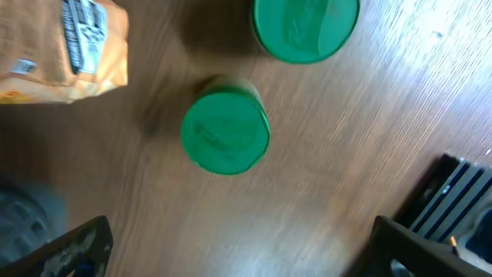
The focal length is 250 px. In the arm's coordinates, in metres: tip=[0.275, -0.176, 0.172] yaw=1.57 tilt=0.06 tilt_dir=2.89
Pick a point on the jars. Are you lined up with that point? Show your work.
Jars: at (225, 132)
Going straight down, the gripper lands at: (242, 137)
Gap right in the image ~ -0.012 m
Gap up in the image ~ 0.004 m
Image right, in the arm's axes = (cos(yaw), sin(yaw)) = (cos(1.57), sin(1.57)) = (0.001, 1.000)
Image up, in the arm's axes = (-sin(yaw), cos(yaw)) = (-1.000, 0.001)
Move = gap right * image right + gap up * image up = -0.012 * (0.001, 1.000) + 0.004 * (-1.000, 0.001) = (-0.004, -0.012) m
New position = tip + move = (0.275, -0.176) + (-0.004, -0.012) = (0.271, -0.188) m
Length of the move = sqrt((-0.004)**2 + (-0.012)**2) = 0.013 m
Lined up (within 0.02 m)? 0.013 < 0.02, so yes
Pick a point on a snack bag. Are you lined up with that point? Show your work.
Snack bag: at (66, 46)
Going straight down, the gripper lands at: (242, 137)
Gap right in the image ~ -0.118 m
Gap up in the image ~ 0.063 m
Image right, in the arm's axes = (cos(yaw), sin(yaw)) = (cos(1.57), sin(1.57)) = (0.001, 1.000)
Image up, in the arm's axes = (-sin(yaw), cos(yaw)) = (-1.000, 0.001)
Move = gap right * image right + gap up * image up = -0.118 * (0.001, 1.000) + 0.063 * (-1.000, 0.001) = (-0.063, -0.118) m
New position = tip + move = (0.275, -0.176) + (-0.063, -0.118) = (0.212, -0.294) m
Length of the move = sqrt((-0.063)**2 + (-0.118)**2) = 0.134 m
Lined up (within 0.02 m)? 0.134 >= 0.02, so no
